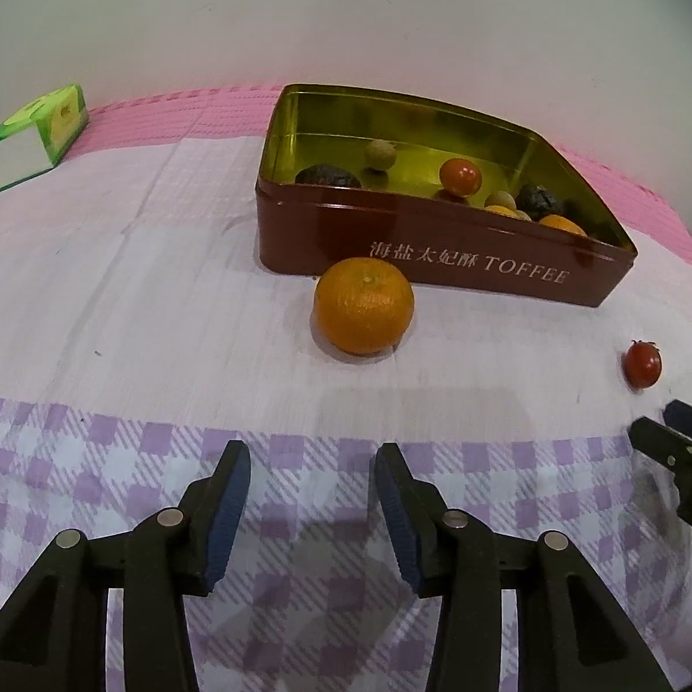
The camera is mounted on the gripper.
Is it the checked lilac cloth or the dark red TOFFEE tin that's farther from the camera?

That would be the dark red TOFFEE tin.

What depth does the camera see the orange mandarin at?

128 millimetres or so.

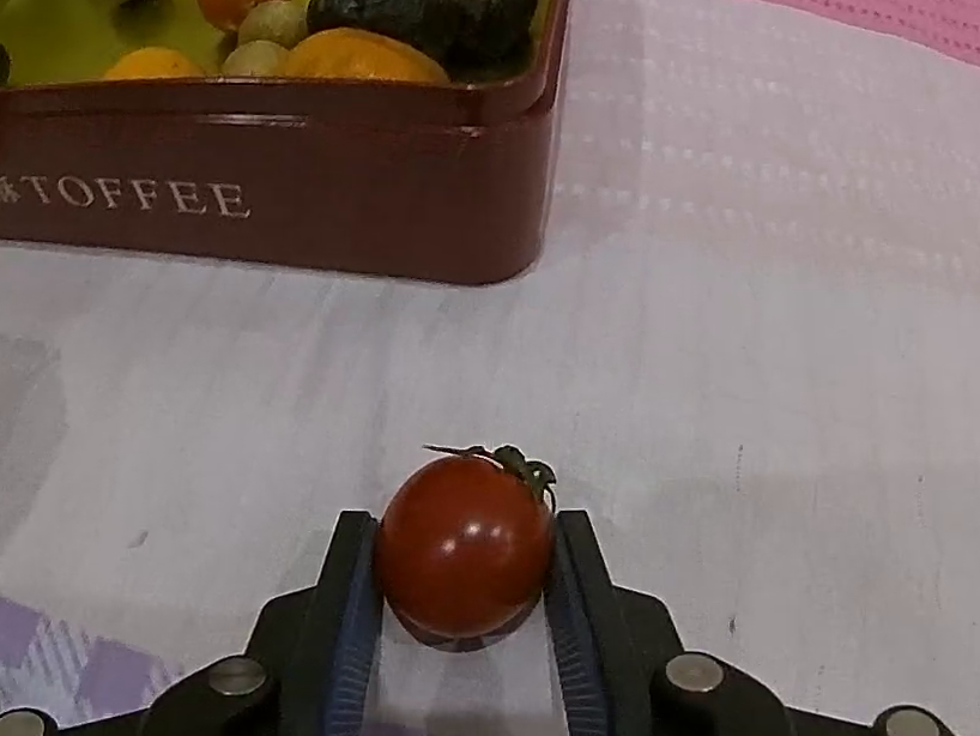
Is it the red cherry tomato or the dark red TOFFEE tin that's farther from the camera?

That would be the dark red TOFFEE tin.

